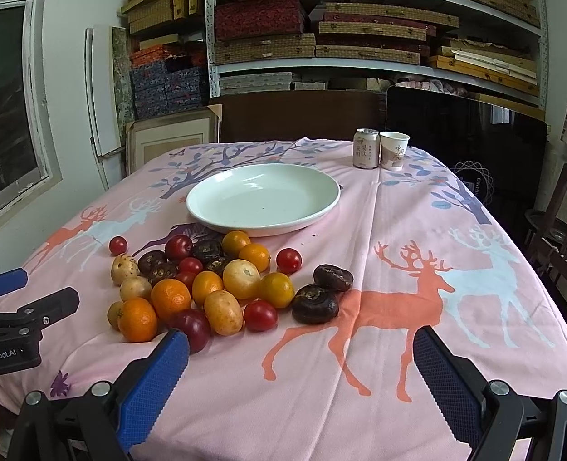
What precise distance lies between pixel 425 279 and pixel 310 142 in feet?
2.13

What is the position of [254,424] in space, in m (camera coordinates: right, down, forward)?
(-0.023, 0.136, 0.164)

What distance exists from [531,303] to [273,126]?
1.39 metres

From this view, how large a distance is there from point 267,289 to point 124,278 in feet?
0.62

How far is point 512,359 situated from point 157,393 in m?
0.28

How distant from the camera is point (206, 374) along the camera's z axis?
8.16 inches

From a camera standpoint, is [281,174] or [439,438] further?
[281,174]

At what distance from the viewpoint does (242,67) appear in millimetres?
1308

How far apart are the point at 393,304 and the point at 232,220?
0.890 feet

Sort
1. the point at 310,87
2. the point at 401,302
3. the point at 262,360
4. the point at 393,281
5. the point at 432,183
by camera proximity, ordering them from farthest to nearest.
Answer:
the point at 310,87 > the point at 432,183 > the point at 393,281 > the point at 401,302 > the point at 262,360

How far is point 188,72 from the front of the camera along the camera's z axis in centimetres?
141.9

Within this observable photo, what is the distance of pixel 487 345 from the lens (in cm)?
19.8

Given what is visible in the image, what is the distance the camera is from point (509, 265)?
0.941ft

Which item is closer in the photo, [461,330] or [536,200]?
[461,330]

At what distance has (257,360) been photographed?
0.726ft

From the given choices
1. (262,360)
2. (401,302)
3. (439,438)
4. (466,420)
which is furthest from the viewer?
(401,302)

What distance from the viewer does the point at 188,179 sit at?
0.64m

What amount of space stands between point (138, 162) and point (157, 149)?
0.17 meters

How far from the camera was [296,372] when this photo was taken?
207 millimetres

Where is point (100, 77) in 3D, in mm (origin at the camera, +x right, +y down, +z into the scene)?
(-1095, -920, 1205)

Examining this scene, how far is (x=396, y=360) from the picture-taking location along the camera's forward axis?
0.676 feet

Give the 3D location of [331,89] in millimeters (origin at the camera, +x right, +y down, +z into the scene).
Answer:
(232, -726, 1289)

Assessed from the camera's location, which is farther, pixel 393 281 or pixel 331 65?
pixel 331 65
